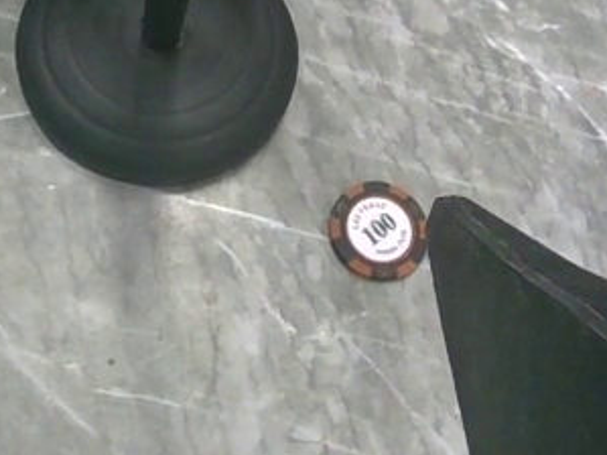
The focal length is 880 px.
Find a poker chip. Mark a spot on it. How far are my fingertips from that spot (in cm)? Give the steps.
Where the fingertips would meet: pixel (184, 221), depth ~ 14.9 cm
Poker chip: pixel (378, 234), depth ~ 34.6 cm
Ahead = object depth - fingertip depth = 34.6 - 14.9 = 19.7 cm
Right of the fingertips ~ 6.8 cm
Down from the fingertips ~ 3.0 cm
Straight-line distance = sqrt(ahead**2 + right**2 + down**2) = sqrt(19.7**2 + 6.8**2 + 3.0**2) = 21.1 cm
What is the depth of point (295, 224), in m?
0.346
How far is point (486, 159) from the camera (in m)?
0.368
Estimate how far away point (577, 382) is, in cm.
8.8
